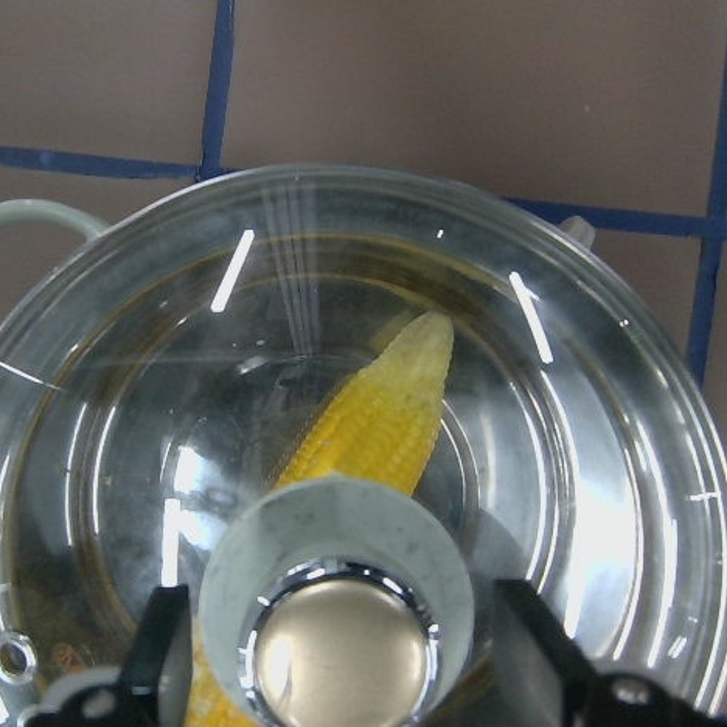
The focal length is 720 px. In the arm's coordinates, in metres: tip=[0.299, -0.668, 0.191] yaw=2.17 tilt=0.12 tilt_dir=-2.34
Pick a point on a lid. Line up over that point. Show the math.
Lid: at (146, 393)
Where the gripper would land: (340, 619)
Offset right in the image ≈ -0.069 m
Offset up in the image ≈ 0.047 m
Image right, in the arm's axes = (cos(yaw), sin(yaw)) = (cos(2.17), sin(2.17)) = (-0.564, 0.826)
Image up, in the arm's axes = (-sin(yaw), cos(yaw)) = (-0.826, -0.564)
Move = offset right × image right + offset up × image up = -0.069 × (-0.564, 0.826) + 0.047 × (-0.826, -0.564) = (0.000, -0.084) m
New position = tip + move = (0.299, -0.668) + (0.000, -0.084) = (0.299, -0.752) m
Length of the move = √(0.000² + (-0.084)²) = 0.084 m
Lined up before the move (within 0.02 m)? 0.084 ≥ 0.02, so no
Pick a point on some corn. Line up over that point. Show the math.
Corn: at (373, 432)
Where the gripper would land: (340, 619)
Offset right in the image ≈ 0.016 m
Offset up in the image ≈ 0.033 m
Image right, in the arm's axes = (cos(yaw), sin(yaw)) = (cos(2.17), sin(2.17)) = (-0.564, 0.826)
Image up, in the arm's axes = (-sin(yaw), cos(yaw)) = (-0.826, -0.564)
Move = offset right × image right + offset up × image up = 0.016 × (-0.564, 0.826) + 0.033 × (-0.826, -0.564) = (-0.036, -0.005) m
New position = tip + move = (0.299, -0.668) + (-0.036, -0.005) = (0.263, -0.673) m
Length of the move = √((-0.036)² + (-0.005)²) = 0.036 m
Lined up before the move (within 0.02 m)? 0.036 ≥ 0.02, so no
